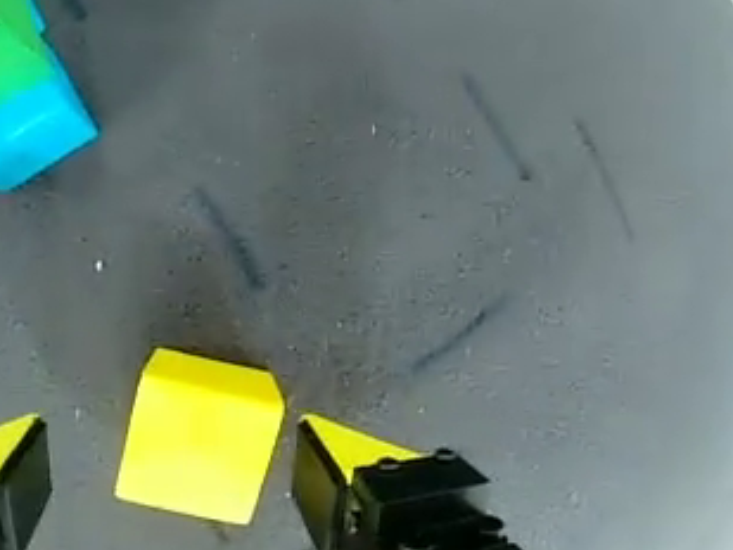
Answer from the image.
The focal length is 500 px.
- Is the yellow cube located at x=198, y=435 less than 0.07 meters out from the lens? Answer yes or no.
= no
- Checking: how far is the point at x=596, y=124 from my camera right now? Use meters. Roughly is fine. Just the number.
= 0.16
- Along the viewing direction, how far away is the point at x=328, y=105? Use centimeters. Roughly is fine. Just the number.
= 13
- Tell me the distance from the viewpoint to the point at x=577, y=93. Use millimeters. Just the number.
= 153
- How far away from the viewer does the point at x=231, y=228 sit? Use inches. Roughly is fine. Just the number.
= 5
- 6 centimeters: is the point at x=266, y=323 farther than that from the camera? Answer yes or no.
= yes
